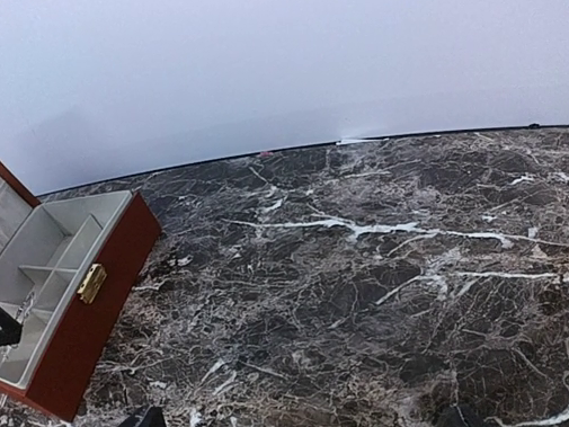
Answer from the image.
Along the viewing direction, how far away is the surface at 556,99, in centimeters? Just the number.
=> 38.5
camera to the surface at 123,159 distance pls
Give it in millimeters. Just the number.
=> 561
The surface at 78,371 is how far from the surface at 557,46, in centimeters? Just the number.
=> 59.2
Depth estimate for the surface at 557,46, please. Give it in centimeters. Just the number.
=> 34.1
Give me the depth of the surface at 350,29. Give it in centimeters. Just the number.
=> 38.8
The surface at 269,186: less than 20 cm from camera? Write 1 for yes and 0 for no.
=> 0
